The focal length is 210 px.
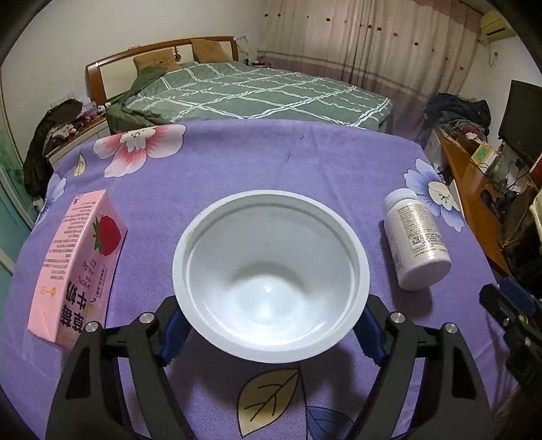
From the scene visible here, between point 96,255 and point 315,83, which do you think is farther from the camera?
point 315,83

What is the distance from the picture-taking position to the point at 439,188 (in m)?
0.235

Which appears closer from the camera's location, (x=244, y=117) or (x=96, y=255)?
(x=96, y=255)

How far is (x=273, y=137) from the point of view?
0.841 feet

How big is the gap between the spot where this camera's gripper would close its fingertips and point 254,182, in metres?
0.112

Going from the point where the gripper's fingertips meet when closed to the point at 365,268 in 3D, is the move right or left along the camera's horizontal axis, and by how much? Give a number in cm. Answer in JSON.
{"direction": "right", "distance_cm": 4.7}

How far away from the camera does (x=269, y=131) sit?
0.850ft

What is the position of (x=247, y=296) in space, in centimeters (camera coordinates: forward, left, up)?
(11.4, 1.2, -4.2)

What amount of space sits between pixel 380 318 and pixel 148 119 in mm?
1234

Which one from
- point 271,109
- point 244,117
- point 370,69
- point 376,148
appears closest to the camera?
point 376,148

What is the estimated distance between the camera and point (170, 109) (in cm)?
87.0

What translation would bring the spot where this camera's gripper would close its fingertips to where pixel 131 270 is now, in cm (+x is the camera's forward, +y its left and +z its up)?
(0.6, 10.9, -0.3)

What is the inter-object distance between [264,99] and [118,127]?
1073 mm

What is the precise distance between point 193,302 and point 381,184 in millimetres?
237

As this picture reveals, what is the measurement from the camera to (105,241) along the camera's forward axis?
0.402ft

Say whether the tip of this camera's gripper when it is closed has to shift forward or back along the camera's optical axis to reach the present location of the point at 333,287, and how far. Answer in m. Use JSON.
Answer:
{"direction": "back", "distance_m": 0.027}

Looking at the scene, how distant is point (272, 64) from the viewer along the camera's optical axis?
248.2 centimetres

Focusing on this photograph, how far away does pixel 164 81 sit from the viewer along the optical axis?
126.9cm

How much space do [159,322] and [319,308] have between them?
7.9cm

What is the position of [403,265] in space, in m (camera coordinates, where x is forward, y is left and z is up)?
(0.129, -0.100, -0.032)

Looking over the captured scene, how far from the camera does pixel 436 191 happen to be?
23.1 cm

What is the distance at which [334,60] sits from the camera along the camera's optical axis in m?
2.032

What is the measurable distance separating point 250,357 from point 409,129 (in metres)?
2.917

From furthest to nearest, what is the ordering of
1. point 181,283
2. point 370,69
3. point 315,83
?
point 370,69, point 315,83, point 181,283

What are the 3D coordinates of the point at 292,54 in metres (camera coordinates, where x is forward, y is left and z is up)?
(2.251, -0.332, 2.409)

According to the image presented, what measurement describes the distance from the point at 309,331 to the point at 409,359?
0.055 meters
